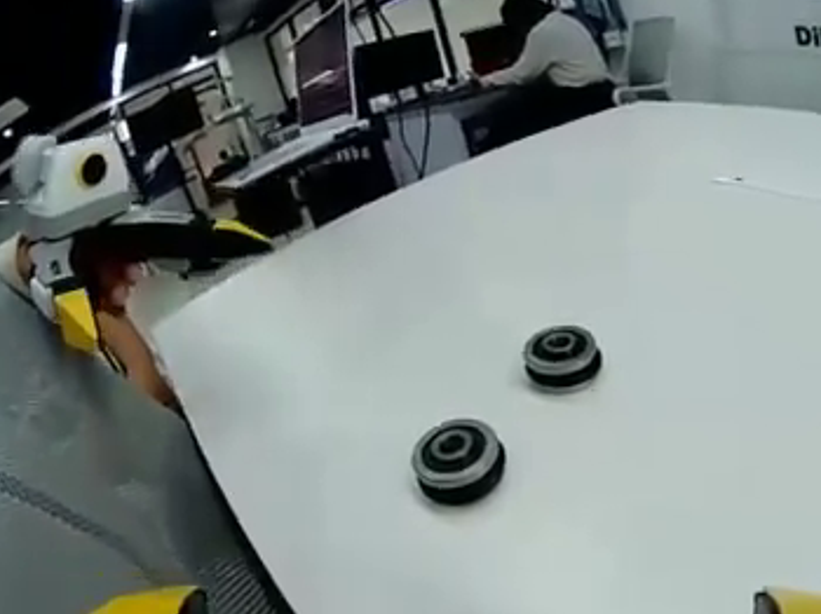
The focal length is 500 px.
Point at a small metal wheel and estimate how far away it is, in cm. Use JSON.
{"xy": [458, 455], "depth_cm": 22.5}
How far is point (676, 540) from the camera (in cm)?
18.0
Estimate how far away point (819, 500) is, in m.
0.169
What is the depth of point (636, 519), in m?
0.194
